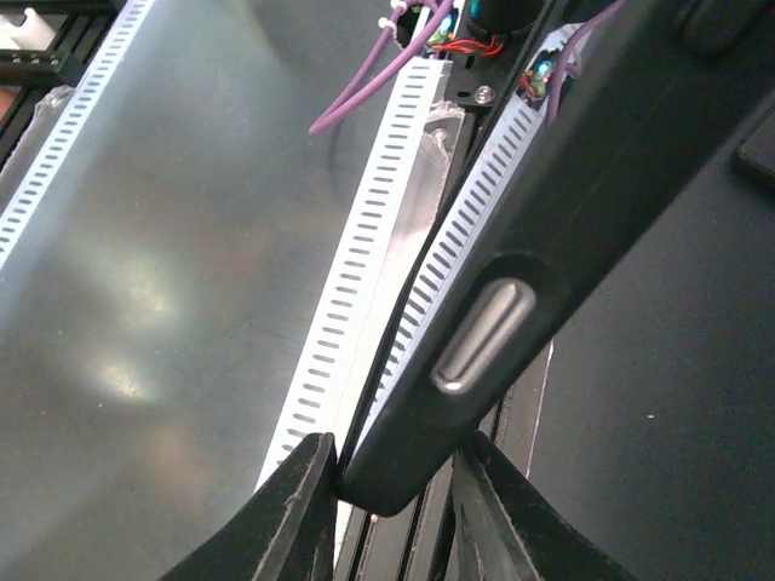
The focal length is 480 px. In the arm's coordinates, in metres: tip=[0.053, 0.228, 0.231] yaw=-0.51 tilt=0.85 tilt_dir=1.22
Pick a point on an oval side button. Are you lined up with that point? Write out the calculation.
Oval side button: at (484, 340)
Going straight down, the gripper lands at: (396, 456)
Offset right in the image ≈ 0.020 m
Offset up in the image ≈ 0.012 m
Image right, in the arm's axes = (cos(yaw), sin(yaw)) = (cos(-0.51), sin(-0.51)) = (0.873, -0.488)
Image up, in the arm's axes = (-sin(yaw), cos(yaw)) = (0.488, 0.873)
Move = offset right × image right + offset up × image up = 0.020 × (0.873, -0.488) + 0.012 × (0.488, 0.873) = (0.023, 0.001) m
New position = tip + move = (0.053, 0.228) + (0.023, 0.001) = (0.076, 0.229) m
Length of the move = √(0.023² + 0.001²) = 0.023 m
Lined up (within 0.02 m)? 0.023 ≥ 0.02, so no
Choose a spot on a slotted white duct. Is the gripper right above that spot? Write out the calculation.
Slotted white duct: at (352, 279)
Going straight down, the gripper lands at: (396, 456)
Offset right in the image ≈ -0.073 m
Offset up in the image ≈ 0.143 m
Image right, in the arm's axes = (cos(yaw), sin(yaw)) = (cos(-0.51), sin(-0.51)) = (0.873, -0.488)
Image up, in the arm's axes = (-sin(yaw), cos(yaw)) = (0.488, 0.873)
Move = offset right × image right + offset up × image up = -0.073 × (0.873, -0.488) + 0.143 × (0.488, 0.873) = (0.006, 0.160) m
New position = tip + move = (0.053, 0.228) + (0.006, 0.160) = (0.059, 0.388) m
Length of the move = √(0.006² + 0.160²) = 0.160 m
Lined up (within 0.02 m)? 0.160 ≥ 0.02, so no
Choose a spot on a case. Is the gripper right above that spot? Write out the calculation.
Case: at (569, 206)
Going straight down, the gripper lands at: (396, 456)
Offset right in the image ≈ 0.028 m
Offset up in the image ≈ 0.023 m
Image right, in the arm's axes = (cos(yaw), sin(yaw)) = (cos(-0.51), sin(-0.51)) = (0.873, -0.488)
Image up, in the arm's axes = (-sin(yaw), cos(yaw)) = (0.488, 0.873)
Move = offset right × image right + offset up × image up = 0.028 × (0.873, -0.488) + 0.023 × (0.488, 0.873) = (0.036, 0.006) m
New position = tip + move = (0.053, 0.228) + (0.036, 0.006) = (0.089, 0.234) m
Length of the move = √(0.036² + 0.006²) = 0.036 m
Lined up (within 0.02 m)? 0.036 ≥ 0.02, so no
